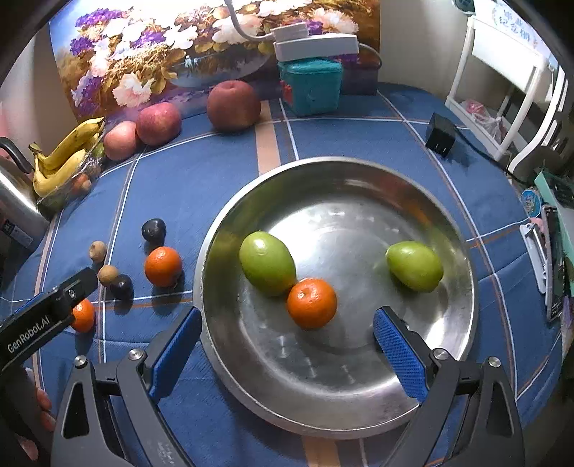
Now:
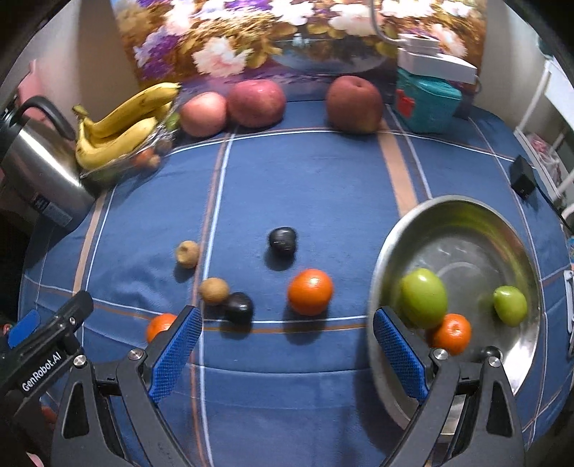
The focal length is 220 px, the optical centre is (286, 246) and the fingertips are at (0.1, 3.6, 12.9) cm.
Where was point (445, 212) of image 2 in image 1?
[306, 176]
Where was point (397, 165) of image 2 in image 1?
[269, 148]
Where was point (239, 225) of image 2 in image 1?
[132, 225]
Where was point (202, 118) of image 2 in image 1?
[117, 144]
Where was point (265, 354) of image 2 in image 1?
[141, 326]
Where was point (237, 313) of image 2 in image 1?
[117, 289]
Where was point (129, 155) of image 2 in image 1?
[67, 181]
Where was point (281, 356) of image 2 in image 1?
[151, 327]
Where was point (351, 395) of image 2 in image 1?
[208, 367]
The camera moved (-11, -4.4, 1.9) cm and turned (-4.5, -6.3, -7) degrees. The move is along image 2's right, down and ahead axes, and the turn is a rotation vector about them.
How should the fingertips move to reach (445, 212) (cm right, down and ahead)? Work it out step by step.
In image 1: (306, 176)
Lens distortion: too large to triangulate
Depth ≈ 17.5 cm
Right of the camera ≈ 15.8 cm
Down from the camera ≈ -3.4 cm
Offset = (right, down, depth) - fingertips = (15.8, -3.4, 17.5) - (0.1, 3.6, 12.9) = (15.7, -7.0, 4.6) cm
Would the fingertips close on that exact spot? no
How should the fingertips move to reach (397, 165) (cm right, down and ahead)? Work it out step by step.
In image 1: (269, 148)
Lens distortion: too large to triangulate
Depth ≈ 22.5 cm
Right of the camera ≈ 13.3 cm
Down from the camera ≈ -9.6 cm
Offset = (right, down, depth) - fingertips = (13.3, -9.6, 22.5) - (0.1, 3.6, 12.9) = (13.2, -13.2, 9.6) cm
Would the fingertips close on that exact spot? no
